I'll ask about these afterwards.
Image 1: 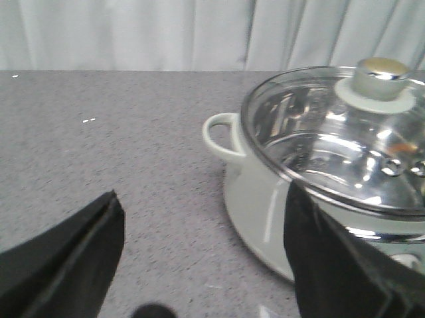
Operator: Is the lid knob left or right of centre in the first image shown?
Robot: right
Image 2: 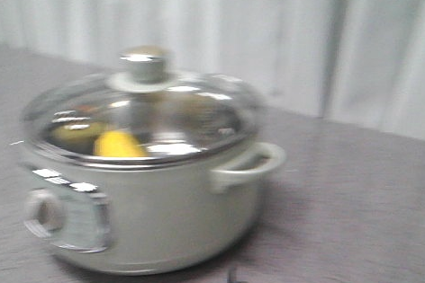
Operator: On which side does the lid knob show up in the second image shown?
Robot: left
